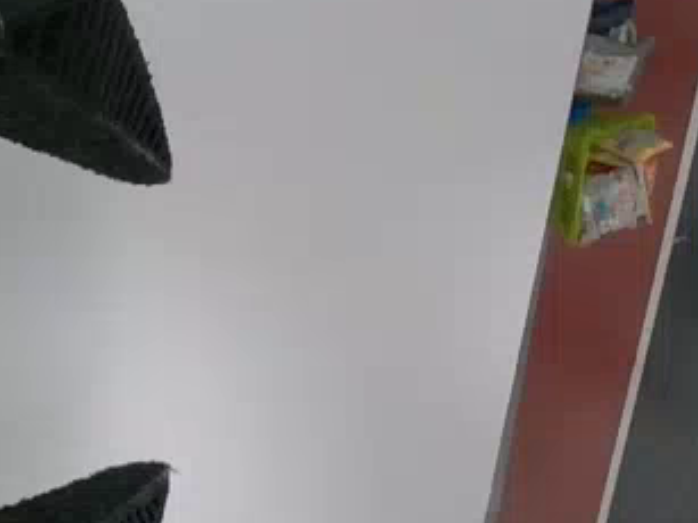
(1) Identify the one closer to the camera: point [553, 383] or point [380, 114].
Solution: Point [380, 114].
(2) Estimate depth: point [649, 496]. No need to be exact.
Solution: Approx. 3.7 meters.
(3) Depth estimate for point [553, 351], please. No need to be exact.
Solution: Approx. 2.5 meters.
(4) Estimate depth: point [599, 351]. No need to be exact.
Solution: Approx. 2.8 meters.
